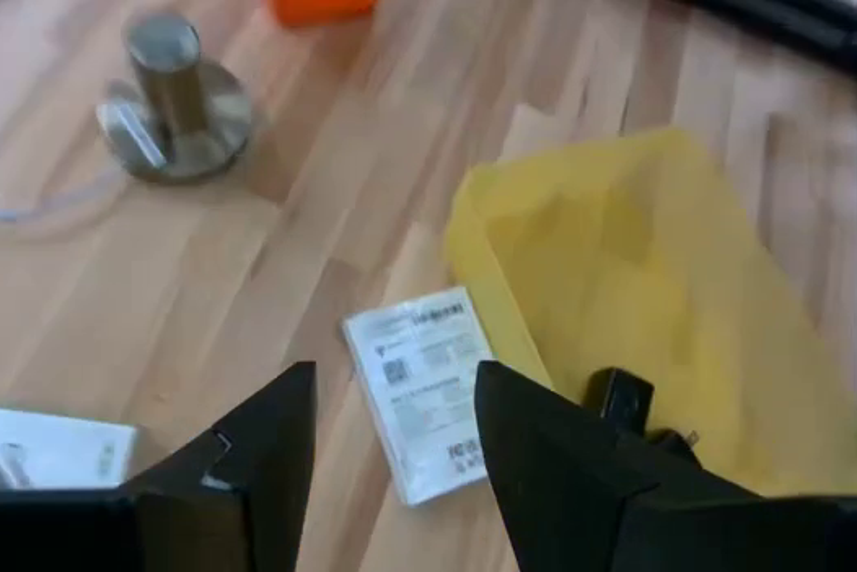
the white printed label card @ <417, 344> approach depth from the gripper tips: 20.7 cm.
L/R offset from the jaws to the white printed label card @ <417, 344>: 2.6 cm right.
